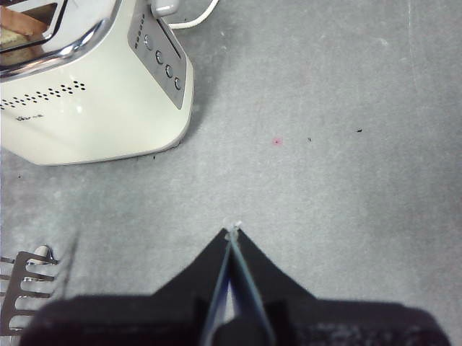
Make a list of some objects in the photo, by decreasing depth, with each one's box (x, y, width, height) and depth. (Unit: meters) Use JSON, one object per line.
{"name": "cream toaster", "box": [0, 0, 193, 165], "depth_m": 0.286}
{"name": "bread slice", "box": [0, 27, 35, 39], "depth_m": 0.276}

